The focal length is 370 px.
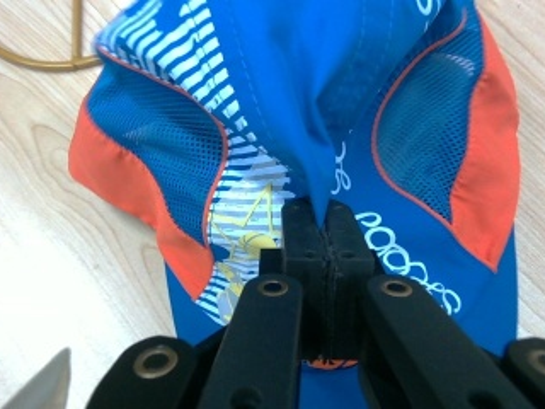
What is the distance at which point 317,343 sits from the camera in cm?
8.2

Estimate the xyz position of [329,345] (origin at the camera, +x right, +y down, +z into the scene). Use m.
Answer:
(0.013, 0.031, 0.082)

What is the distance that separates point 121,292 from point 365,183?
13.3 cm

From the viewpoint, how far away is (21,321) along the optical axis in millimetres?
194

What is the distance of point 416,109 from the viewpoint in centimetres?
15.5

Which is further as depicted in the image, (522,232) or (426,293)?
(522,232)

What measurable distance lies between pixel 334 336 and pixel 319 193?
0.125 ft

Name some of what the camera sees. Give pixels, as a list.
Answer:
- blue cap fabric (305,109)

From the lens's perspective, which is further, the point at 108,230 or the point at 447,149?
the point at 108,230

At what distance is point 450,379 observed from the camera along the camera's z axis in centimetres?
4.8

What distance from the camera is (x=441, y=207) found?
0.515 ft

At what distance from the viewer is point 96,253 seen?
0.20m

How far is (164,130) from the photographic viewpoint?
0.430ft

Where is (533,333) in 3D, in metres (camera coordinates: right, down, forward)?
(0.120, 0.059, 0.166)

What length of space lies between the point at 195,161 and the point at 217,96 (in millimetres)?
49

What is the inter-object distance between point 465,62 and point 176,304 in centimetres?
17.2

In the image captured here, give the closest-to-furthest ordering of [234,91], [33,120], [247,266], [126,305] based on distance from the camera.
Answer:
[234,91] → [247,266] → [126,305] → [33,120]

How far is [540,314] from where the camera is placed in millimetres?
167
